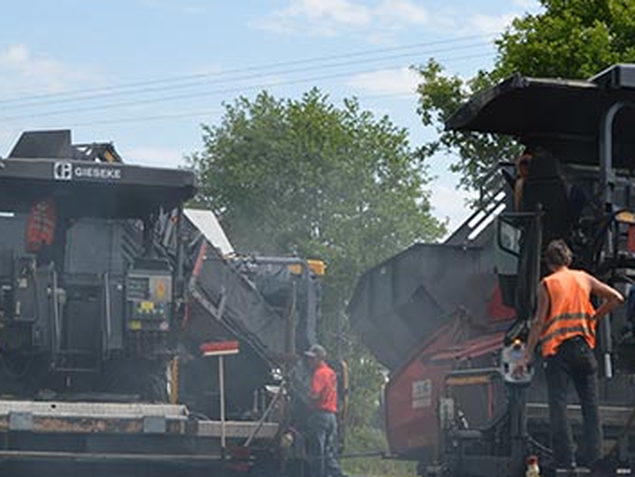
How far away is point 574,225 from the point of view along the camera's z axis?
9.55 meters

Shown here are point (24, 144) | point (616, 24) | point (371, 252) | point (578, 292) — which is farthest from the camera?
point (371, 252)

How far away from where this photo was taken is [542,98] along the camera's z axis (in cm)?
928

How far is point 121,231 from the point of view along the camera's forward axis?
46.9 feet

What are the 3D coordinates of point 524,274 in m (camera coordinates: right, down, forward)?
(1.19, 0.21, 9.56)

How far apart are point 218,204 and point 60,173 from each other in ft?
74.6

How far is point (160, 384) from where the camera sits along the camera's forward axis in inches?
559

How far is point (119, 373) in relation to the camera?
14213 millimetres

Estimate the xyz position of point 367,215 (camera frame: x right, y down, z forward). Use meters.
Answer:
(1.05, -0.48, 34.65)

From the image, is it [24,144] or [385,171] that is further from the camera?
[385,171]

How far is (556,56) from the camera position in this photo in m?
21.9

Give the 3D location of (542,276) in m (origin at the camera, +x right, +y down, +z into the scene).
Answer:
(1.29, 0.22, 9.52)

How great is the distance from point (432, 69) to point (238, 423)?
1276 cm

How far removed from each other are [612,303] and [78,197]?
652cm

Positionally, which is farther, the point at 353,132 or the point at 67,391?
the point at 353,132

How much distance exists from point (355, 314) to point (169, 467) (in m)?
2.72

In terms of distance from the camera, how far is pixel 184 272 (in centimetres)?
1429

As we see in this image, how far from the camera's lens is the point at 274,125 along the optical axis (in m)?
36.9

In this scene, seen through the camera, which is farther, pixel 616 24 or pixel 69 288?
pixel 616 24

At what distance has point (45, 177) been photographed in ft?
45.5

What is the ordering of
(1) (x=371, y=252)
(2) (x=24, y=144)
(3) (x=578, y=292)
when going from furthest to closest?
(1) (x=371, y=252) > (2) (x=24, y=144) > (3) (x=578, y=292)

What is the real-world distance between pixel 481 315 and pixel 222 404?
2275mm

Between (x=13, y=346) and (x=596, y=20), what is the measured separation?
439 inches
